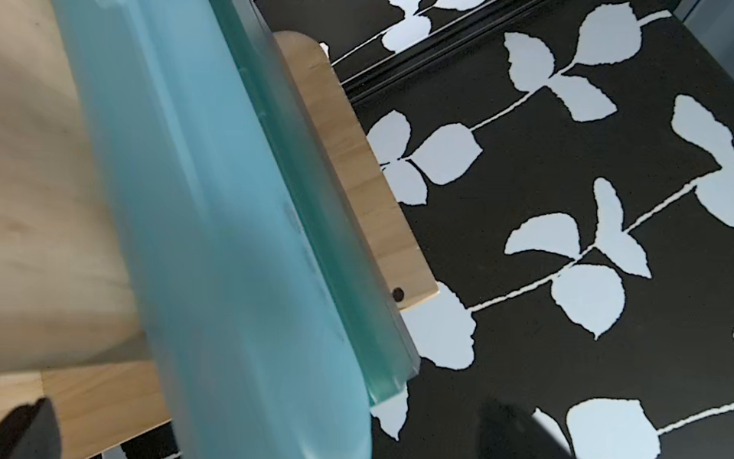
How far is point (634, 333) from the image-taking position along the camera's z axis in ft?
2.293

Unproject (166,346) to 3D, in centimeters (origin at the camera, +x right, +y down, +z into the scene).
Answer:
(-3.6, 1.9, 9.2)

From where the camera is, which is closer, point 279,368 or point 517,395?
point 279,368

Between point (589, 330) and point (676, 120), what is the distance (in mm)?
278

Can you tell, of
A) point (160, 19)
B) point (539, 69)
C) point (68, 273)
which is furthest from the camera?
point (539, 69)

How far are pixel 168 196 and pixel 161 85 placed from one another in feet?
0.072

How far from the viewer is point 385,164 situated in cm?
77.5

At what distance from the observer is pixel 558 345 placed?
70.8 cm

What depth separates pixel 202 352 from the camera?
91 millimetres

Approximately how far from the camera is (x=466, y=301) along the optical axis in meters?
0.729

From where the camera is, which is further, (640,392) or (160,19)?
(640,392)

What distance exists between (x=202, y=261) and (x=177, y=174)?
16 millimetres

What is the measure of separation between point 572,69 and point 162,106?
0.762 meters

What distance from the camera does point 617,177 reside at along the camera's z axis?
728mm

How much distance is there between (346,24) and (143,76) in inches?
23.00

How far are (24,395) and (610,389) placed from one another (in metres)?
0.620

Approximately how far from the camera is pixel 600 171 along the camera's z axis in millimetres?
732

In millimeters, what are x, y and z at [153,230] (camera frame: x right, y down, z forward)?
(-40, 0, 92)

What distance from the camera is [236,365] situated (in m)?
0.091

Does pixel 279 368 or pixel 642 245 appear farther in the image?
pixel 642 245

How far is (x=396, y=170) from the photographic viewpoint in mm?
771

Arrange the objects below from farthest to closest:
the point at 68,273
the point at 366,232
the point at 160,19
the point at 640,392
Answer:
the point at 640,392
the point at 366,232
the point at 160,19
the point at 68,273

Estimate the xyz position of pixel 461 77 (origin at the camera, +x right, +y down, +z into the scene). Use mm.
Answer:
(136, -215, 780)
